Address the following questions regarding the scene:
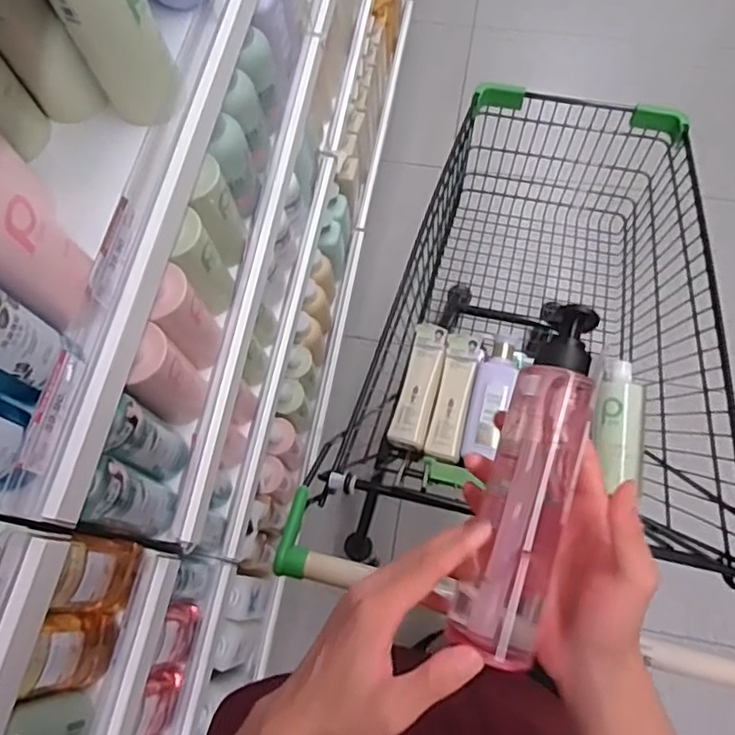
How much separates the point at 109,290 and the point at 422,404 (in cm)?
62.8

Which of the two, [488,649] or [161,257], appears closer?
[488,649]

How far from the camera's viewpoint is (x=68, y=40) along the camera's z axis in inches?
22.99

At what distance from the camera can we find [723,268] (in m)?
1.72

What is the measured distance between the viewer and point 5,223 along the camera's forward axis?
441 millimetres

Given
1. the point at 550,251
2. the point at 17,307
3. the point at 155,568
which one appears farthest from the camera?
the point at 550,251

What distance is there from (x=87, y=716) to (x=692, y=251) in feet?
3.27

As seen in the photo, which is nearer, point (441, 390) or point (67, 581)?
point (67, 581)

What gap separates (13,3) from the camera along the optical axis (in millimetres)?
535

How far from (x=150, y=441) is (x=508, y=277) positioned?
0.80 metres

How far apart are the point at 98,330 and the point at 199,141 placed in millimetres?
242

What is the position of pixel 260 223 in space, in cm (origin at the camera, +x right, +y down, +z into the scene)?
(-16.7, -22.4, 93.9)

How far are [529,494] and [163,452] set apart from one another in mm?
519

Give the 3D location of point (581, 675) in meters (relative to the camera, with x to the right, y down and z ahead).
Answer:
(0.129, 0.185, 0.384)

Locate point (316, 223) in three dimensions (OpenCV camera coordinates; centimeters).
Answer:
(-11.3, -31.3, 131.3)

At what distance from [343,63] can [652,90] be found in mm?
1063

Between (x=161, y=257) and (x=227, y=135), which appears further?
(x=227, y=135)

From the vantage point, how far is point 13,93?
1.965 feet

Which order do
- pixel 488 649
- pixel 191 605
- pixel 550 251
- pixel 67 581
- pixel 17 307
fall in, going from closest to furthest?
pixel 488 649 → pixel 17 307 → pixel 67 581 → pixel 191 605 → pixel 550 251

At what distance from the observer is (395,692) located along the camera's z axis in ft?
1.13

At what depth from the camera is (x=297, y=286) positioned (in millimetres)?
1276

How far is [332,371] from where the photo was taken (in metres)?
1.53

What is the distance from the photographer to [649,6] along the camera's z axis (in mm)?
1970
